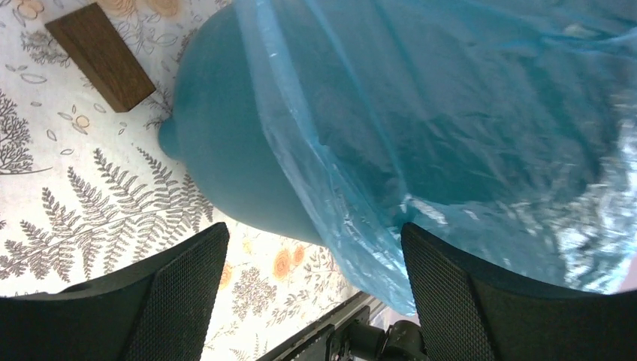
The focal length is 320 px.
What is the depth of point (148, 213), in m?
0.249
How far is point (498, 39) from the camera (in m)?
0.104
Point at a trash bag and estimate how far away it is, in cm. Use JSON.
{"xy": [448, 113], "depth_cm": 11.4}
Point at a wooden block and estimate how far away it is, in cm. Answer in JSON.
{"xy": [83, 30], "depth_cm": 18.8}
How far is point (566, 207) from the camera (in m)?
0.112
